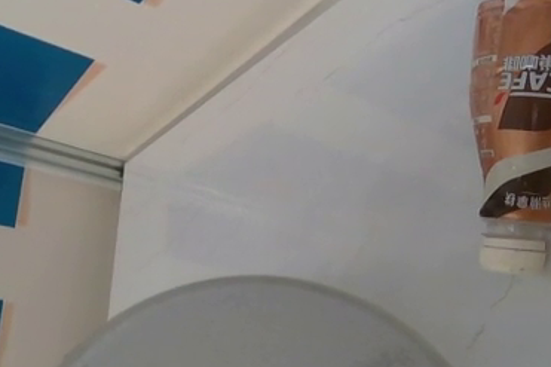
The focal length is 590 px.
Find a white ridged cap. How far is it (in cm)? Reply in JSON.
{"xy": [514, 256], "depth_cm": 29.9}
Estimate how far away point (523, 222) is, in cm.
29.6
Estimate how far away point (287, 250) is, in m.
0.51
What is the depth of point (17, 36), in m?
0.64
